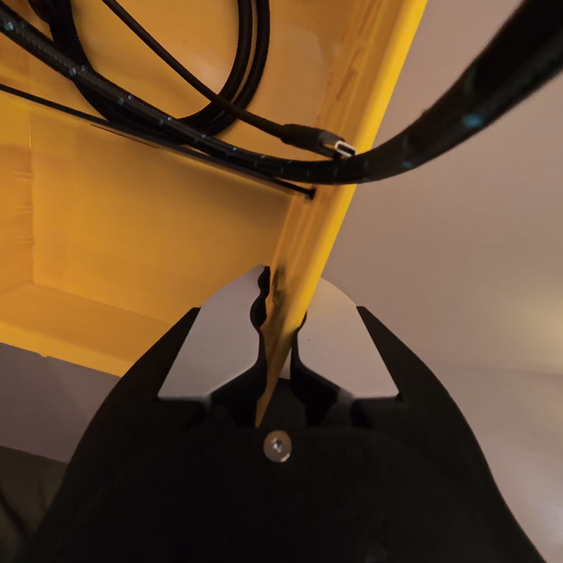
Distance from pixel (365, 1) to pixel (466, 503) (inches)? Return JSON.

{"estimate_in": 7.2}

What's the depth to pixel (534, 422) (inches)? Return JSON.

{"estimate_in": 8.5}

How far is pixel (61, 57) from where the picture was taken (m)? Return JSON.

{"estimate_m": 0.078}

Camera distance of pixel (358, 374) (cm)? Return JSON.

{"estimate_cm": 7.0}

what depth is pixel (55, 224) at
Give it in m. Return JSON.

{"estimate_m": 0.182}

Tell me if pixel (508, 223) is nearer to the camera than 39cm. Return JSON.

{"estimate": true}

